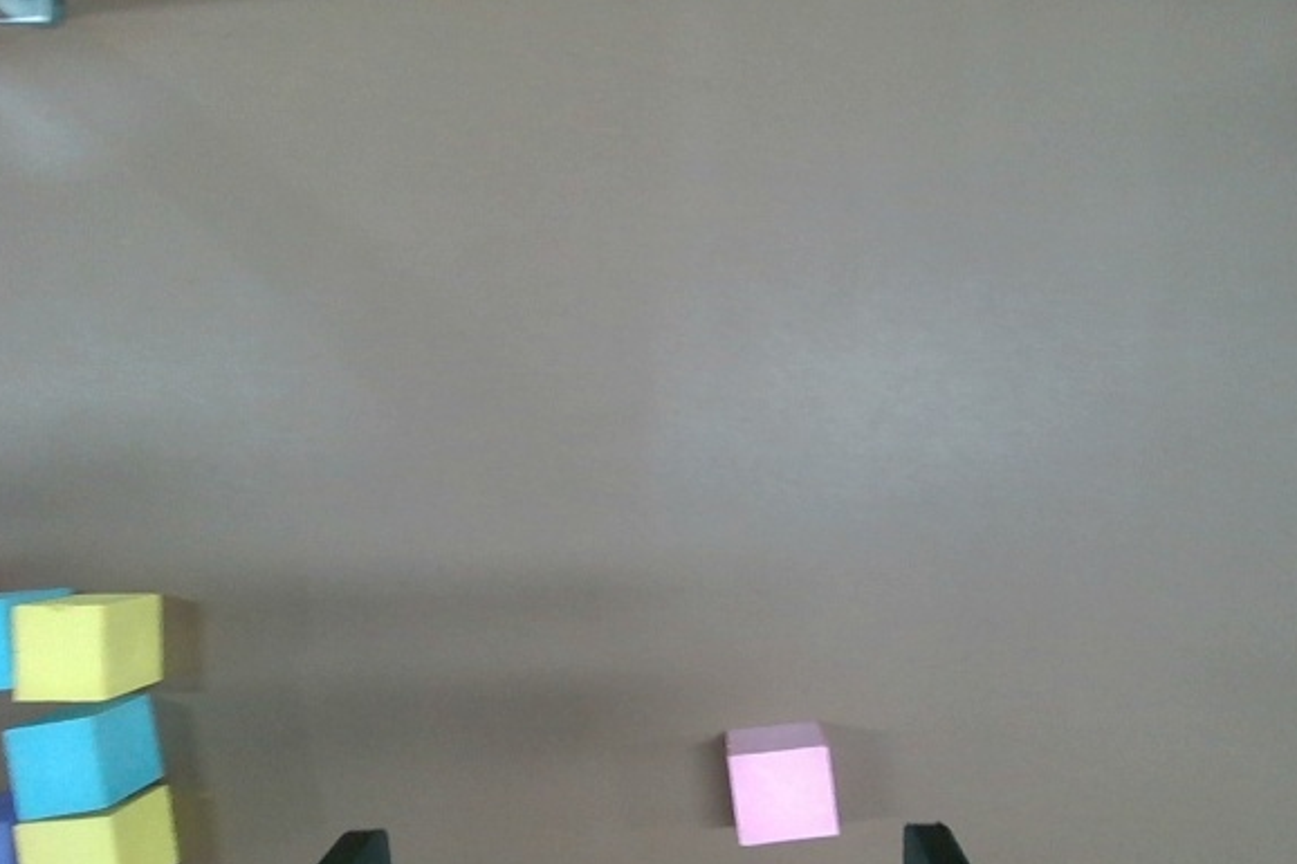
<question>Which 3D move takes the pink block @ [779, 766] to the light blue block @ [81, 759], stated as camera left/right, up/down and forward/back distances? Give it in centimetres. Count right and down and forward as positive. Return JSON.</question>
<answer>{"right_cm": -45.2, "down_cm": 0.0, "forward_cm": 0.8}</answer>
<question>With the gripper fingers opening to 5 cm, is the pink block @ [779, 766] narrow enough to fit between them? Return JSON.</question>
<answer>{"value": false}</answer>
